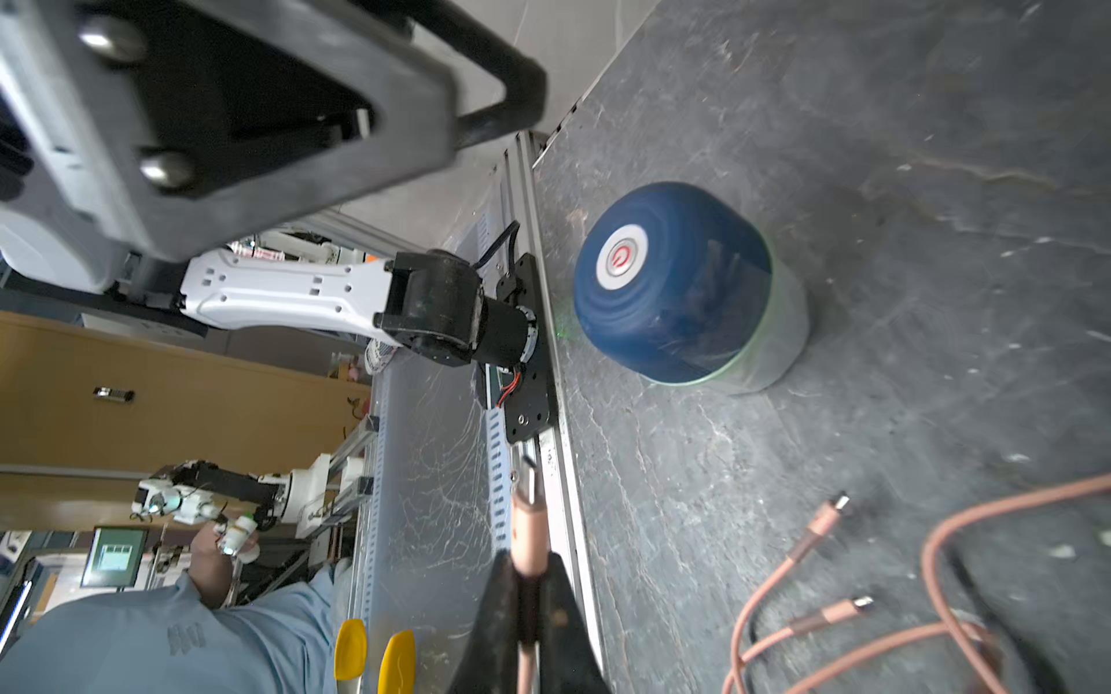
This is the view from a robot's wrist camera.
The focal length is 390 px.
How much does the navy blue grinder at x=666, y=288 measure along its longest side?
It's 12.8 cm long.
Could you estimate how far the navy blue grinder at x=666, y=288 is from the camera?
16.1 cm from the camera.
